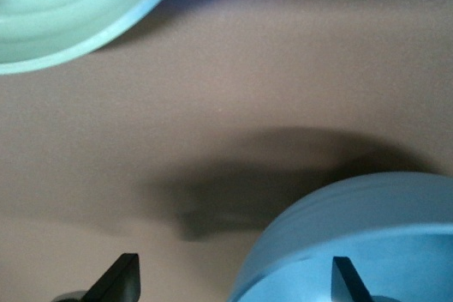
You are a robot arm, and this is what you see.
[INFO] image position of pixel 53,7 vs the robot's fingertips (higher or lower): Higher.
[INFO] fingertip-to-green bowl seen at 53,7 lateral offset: Left 2.2 inches.
